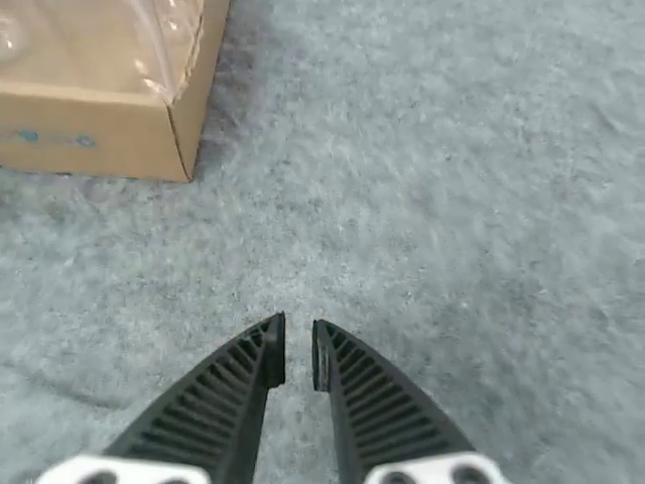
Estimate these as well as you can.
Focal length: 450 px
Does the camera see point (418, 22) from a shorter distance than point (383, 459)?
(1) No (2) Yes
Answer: 1
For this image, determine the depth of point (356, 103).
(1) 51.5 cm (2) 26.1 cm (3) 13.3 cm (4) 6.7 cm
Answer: 2
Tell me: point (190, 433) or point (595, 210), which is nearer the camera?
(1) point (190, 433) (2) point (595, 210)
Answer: 1
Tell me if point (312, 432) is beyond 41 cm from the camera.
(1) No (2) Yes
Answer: 1
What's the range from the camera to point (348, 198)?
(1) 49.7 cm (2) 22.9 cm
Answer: 2
